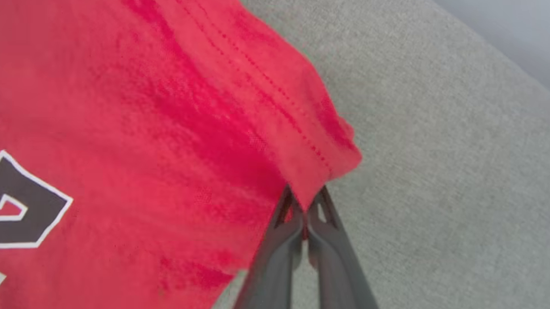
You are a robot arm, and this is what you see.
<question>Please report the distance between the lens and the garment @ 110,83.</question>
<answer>roughly 15.0 centimetres</answer>
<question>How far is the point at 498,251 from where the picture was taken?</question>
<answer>roughly 16.3 centimetres</answer>
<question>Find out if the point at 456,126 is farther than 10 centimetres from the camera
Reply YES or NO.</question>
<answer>YES</answer>
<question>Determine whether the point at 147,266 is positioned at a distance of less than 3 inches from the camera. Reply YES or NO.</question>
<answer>NO</answer>
